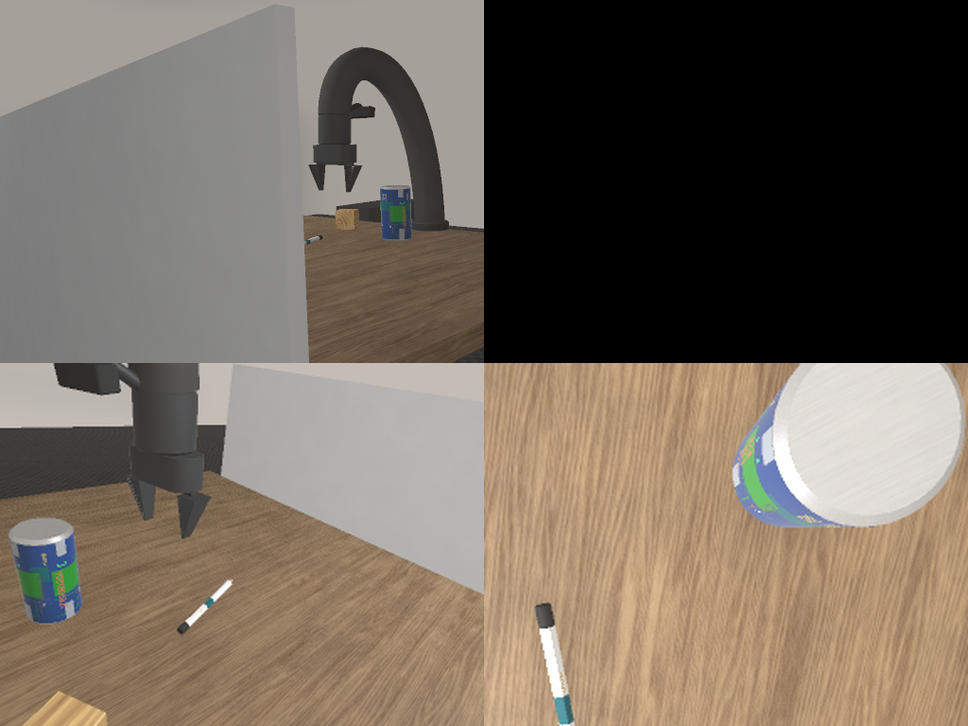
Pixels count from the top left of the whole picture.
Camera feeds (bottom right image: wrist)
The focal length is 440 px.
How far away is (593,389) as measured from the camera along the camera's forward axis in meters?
0.268

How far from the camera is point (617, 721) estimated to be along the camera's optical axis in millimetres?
276

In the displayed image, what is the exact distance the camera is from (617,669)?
275 mm

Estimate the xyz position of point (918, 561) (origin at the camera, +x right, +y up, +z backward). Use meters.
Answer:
(0.118, -0.013, -0.294)

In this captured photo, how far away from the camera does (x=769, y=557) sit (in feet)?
0.930

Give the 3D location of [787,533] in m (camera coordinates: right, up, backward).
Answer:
(0.037, 0.006, -0.284)

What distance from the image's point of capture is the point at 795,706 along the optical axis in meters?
0.289

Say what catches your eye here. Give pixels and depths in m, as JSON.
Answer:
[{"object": "pencil", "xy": [560, 691], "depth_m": 0.262}, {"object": "can", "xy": [854, 435], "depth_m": 0.161}]

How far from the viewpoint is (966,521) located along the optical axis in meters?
0.296

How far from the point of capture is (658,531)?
0.902 feet

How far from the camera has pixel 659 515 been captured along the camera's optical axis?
10.82 inches
